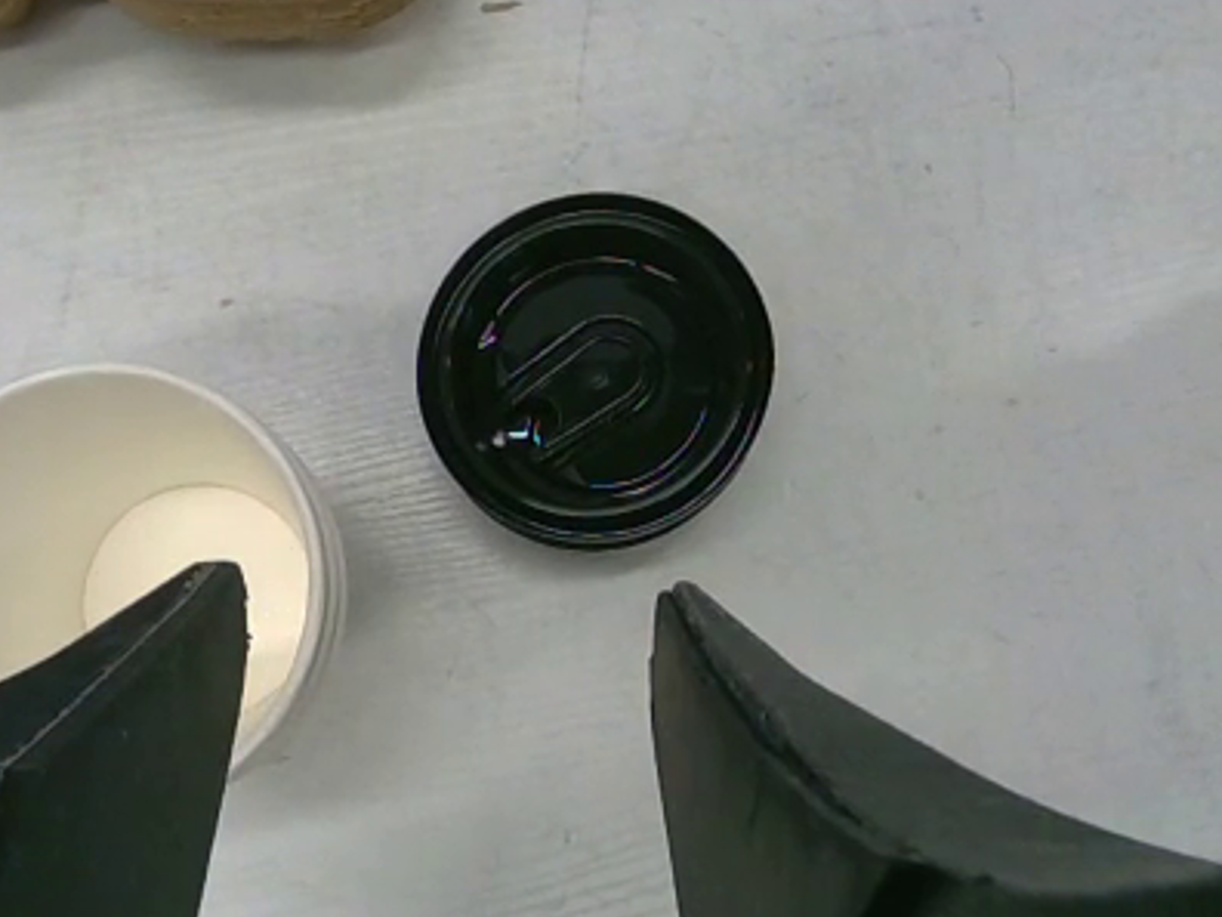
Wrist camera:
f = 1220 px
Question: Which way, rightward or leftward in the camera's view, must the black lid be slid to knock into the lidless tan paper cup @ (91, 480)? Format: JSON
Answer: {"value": "leftward"}

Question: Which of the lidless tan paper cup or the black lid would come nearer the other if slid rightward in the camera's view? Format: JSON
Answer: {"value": "the lidless tan paper cup"}

